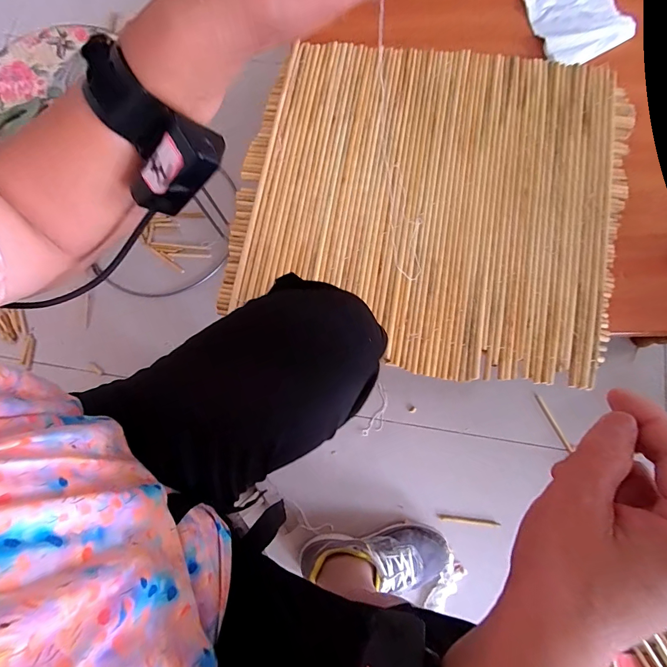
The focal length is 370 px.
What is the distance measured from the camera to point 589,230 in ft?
1.649

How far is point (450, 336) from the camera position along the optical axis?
0.484 meters

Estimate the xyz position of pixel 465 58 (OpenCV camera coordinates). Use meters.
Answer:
(0.206, -0.430, 0.572)

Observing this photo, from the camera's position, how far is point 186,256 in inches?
31.39

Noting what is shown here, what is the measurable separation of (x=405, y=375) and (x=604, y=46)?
616 mm

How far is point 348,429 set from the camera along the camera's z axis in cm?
70.4

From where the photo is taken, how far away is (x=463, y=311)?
491 millimetres

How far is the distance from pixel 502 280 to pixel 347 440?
40.0cm

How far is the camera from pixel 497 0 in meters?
0.626

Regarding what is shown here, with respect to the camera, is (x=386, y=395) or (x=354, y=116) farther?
(x=386, y=395)

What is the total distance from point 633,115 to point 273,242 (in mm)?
566

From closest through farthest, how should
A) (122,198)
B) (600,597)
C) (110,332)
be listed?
(600,597)
(122,198)
(110,332)

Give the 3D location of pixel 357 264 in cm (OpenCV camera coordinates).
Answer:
(3.4, -9.6, 51.1)

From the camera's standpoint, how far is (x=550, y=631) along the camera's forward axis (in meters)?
0.157

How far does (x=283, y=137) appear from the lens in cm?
56.0

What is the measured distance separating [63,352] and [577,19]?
1.159m

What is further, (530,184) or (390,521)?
(390,521)

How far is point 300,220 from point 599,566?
1.586 ft

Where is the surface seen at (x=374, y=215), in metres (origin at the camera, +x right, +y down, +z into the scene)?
(0.058, -0.167, 0.519)

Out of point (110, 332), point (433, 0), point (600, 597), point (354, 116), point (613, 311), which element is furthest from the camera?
point (110, 332)

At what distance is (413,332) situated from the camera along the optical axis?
1.592 feet

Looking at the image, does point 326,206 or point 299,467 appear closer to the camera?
point 326,206

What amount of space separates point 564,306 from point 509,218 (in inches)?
5.61
